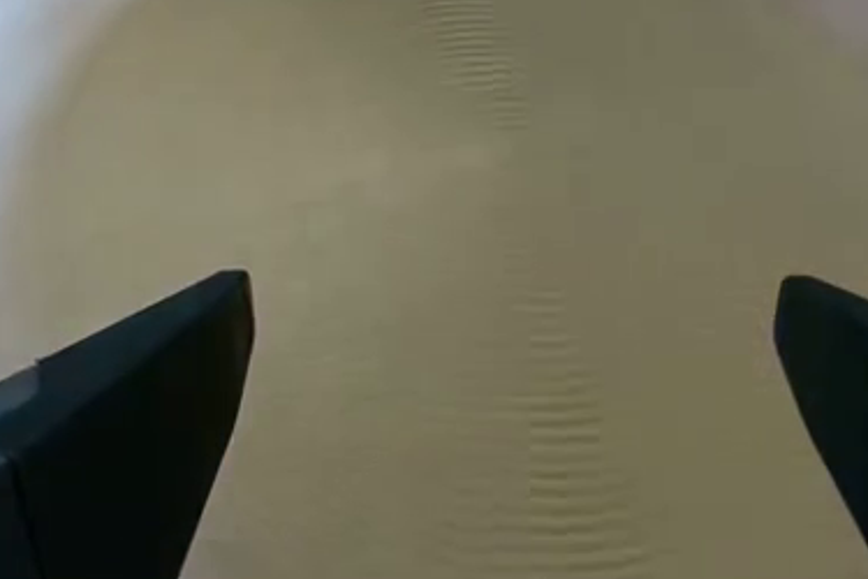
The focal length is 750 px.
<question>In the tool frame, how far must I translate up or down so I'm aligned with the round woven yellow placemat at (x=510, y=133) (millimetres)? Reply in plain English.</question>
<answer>In the gripper frame, the vertical correction needed to align with the round woven yellow placemat at (x=510, y=133) is 29 millimetres down.</answer>
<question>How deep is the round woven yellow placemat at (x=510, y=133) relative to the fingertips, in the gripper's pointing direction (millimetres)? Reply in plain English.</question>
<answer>The fingertips would come level with the round woven yellow placemat at (x=510, y=133) after a forward move of 203 millimetres.</answer>
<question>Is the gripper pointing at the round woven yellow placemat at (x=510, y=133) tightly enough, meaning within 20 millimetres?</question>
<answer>No</answer>
